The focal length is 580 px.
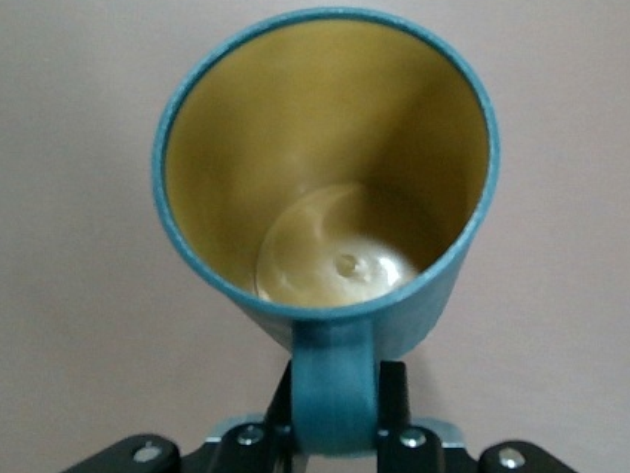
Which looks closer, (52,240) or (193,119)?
(193,119)

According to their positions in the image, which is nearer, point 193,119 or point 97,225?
point 193,119

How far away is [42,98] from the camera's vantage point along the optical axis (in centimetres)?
34.0

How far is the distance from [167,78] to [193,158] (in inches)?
7.91

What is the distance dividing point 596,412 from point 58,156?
31.3 cm

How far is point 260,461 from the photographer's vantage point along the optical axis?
11.4 cm

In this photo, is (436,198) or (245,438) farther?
(436,198)

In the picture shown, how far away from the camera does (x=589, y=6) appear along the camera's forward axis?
1.045ft

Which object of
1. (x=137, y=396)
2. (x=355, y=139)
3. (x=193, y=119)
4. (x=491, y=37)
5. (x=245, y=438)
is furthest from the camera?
(x=491, y=37)

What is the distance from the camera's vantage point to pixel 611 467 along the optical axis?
0.268 meters

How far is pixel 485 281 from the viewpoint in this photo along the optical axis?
0.293 metres

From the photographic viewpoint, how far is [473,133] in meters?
0.144

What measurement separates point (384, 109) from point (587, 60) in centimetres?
20.2

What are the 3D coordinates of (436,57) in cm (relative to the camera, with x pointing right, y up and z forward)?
(3.1, 4.6, 14.2)

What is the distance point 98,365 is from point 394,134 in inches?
7.99

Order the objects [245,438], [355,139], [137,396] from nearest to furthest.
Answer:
[245,438] < [355,139] < [137,396]

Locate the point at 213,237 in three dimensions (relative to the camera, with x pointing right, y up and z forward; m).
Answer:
(-0.029, 0.000, 0.171)

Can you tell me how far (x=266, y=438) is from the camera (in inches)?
4.82

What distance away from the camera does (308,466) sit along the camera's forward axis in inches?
11.23

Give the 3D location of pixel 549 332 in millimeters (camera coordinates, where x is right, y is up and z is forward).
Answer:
(119, -49, 284)

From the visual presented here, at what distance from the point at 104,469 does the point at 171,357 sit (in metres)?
0.193

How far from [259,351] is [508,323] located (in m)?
0.127

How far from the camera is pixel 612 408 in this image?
27.4 centimetres
